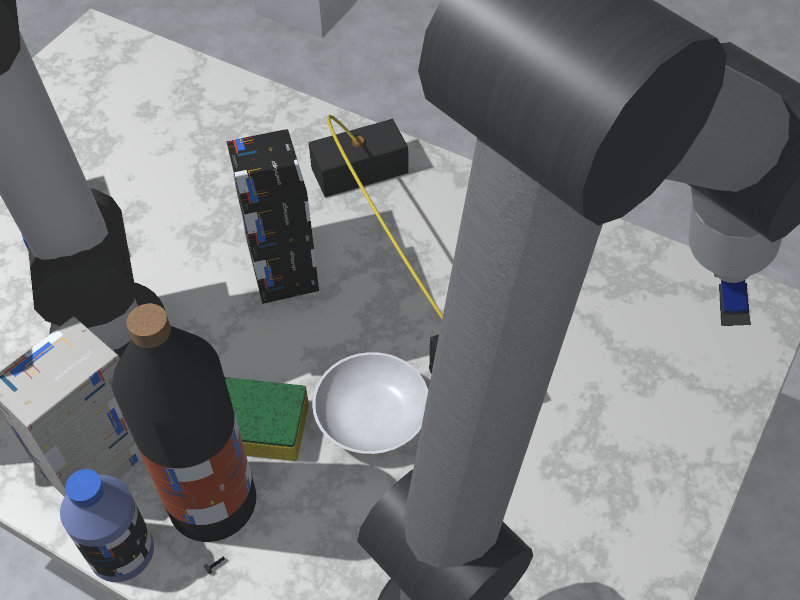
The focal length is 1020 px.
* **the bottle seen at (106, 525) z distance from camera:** 884 millimetres.
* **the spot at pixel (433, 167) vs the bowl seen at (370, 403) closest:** The bowl seen at (370, 403).
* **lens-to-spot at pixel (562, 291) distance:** 514 millimetres.
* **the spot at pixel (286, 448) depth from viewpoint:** 1016 millimetres.
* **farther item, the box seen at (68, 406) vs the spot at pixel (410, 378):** The spot at pixel (410, 378).
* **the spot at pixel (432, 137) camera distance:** 2485 millimetres.
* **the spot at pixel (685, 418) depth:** 1064 millimetres.
